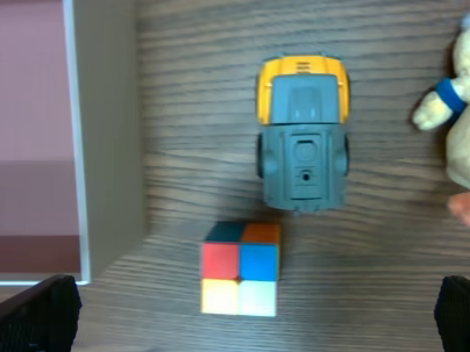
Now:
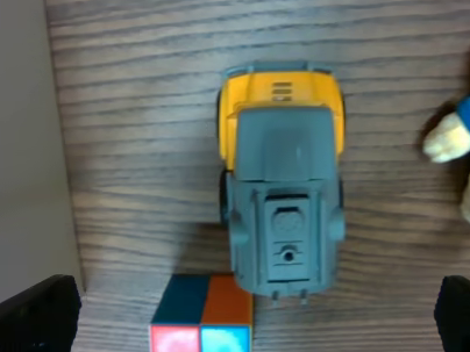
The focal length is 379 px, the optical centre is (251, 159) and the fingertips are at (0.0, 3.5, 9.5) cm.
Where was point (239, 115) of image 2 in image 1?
[273, 81]
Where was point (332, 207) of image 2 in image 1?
[337, 146]
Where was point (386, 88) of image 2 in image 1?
[384, 76]
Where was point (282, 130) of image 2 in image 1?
[302, 89]
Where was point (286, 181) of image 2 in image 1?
[304, 123]
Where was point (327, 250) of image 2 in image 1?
[333, 176]
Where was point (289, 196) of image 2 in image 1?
[307, 134]
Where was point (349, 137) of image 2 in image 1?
[355, 111]
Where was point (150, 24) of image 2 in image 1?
[210, 30]
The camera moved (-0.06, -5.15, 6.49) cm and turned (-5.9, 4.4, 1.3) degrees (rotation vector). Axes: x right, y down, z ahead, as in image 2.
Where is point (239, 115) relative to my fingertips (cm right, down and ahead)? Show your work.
Same point in image 1: (273, 81)
Lens distortion: small
With the camera's turn undone = (273, 81) rotated by (5.9, -4.4, -1.3) degrees = (242, 39)
Shift in y = 39 - 115 = -76 px
Pixels from centre = 39 - 159 = -120 px
Depth = (focal length · move down - pixels from centre · move ahead) / shift = (379 · (-5.15) - (-120) · 6.49) / (-76) = (-1951.85 - (-778.8)) / (-76) = -1173.05 / (-76) = 15.4 cm
Right of the camera = (x - centre x) · depth / focal length = (239 - 251) · 15.4 / 379 = -0.5 cm
Down from the camera = (y - centre y) · depth / focal length = (115 - 159) · 15.4 / 379 = -1.8 cm
Offset = (right, down, depth) - fingertips = (-0.5, -1.8, 15.4) - (0.0, 3.5, 9.5) = (-0.5, -5.3, 5.9) cm
Between the fingers? no
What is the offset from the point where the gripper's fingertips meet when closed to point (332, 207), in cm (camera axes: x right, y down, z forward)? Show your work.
Same point in image 1: (337, 146)
Lens distortion: small
With the camera's turn undone = (337, 146) rotated by (5.9, -4.4, -1.3) degrees = (307, 105)
Shift in y = 105 - 207 = -102 px
Pixels from centre = 105 - 159 = -54 px
Depth = (focal length · move down - pixels from centre · move ahead) / shift = (379 · (-5.15) - (-54) · 6.49) / (-102) = (-1951.85 - (-350.46)) / (-102) = -1601.39 / (-102) = 15.7 cm
Right of the camera = (x - centre x) · depth / focal length = (332 - 251) · 15.7 / 379 = 3.4 cm
Down from the camera = (y - centre y) · depth / focal length = (207 - 159) · 15.7 / 379 = 2.0 cm
Offset = (right, down, depth) - fingertips = (3.4, 2.0, 15.7) - (0.0, 3.5, 9.5) = (3.4, -1.5, 6.2) cm
Between the fingers? no
